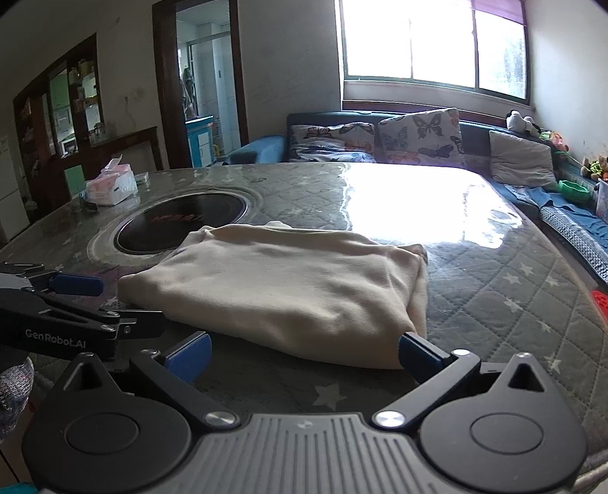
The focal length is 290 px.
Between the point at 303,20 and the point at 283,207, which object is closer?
the point at 283,207

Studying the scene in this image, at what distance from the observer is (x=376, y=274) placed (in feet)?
0.772

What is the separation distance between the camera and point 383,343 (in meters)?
0.170

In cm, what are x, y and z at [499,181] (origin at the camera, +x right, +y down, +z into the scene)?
(136.9, -48.6, 166.4)

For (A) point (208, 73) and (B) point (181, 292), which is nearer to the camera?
(B) point (181, 292)

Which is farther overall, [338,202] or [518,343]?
[338,202]

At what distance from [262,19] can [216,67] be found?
2426 mm

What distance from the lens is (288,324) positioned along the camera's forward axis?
20.0 cm

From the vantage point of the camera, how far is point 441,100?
2.337 m

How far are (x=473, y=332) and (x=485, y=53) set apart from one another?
3285 millimetres

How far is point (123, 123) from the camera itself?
235.0 cm

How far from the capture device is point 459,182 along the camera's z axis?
54.9 centimetres

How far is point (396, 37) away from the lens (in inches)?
87.57

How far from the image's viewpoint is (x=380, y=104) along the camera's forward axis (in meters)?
2.249

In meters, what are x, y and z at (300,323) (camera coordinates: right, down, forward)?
(-0.002, 0.053, 0.198)

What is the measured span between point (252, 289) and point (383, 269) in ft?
0.367

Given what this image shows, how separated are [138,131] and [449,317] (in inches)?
110.55

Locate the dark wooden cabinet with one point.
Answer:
(59, 112)
